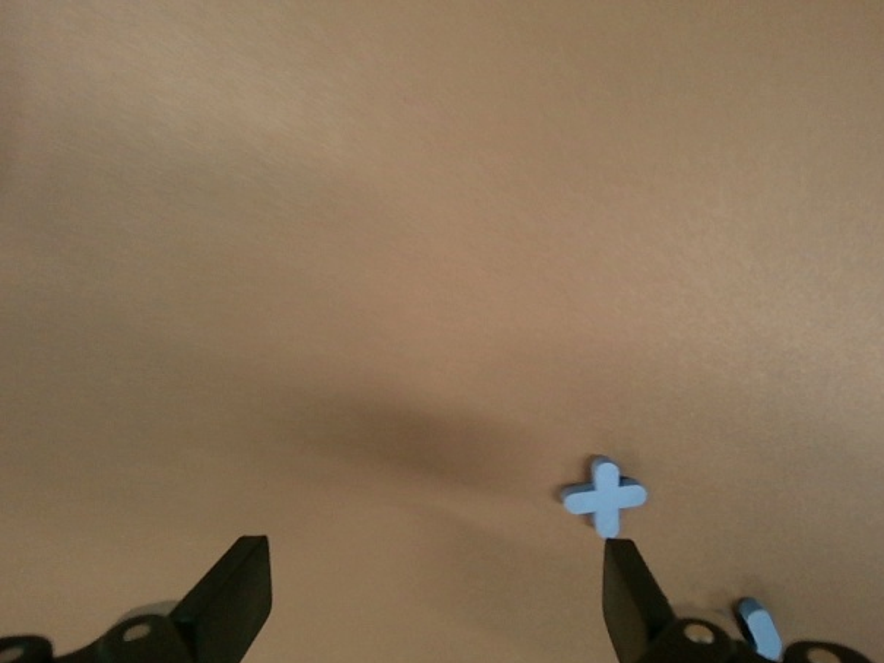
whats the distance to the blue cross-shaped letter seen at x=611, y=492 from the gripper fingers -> 7 centimetres
